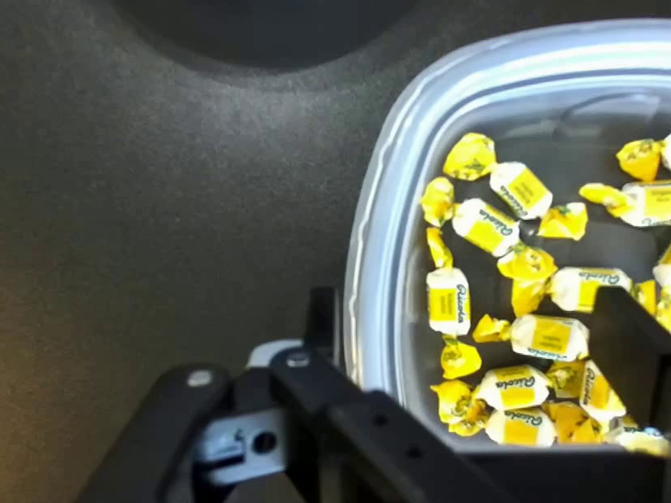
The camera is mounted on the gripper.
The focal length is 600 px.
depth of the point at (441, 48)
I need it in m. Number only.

0.234

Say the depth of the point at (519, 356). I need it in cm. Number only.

23.5

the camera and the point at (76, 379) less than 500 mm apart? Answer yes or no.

yes

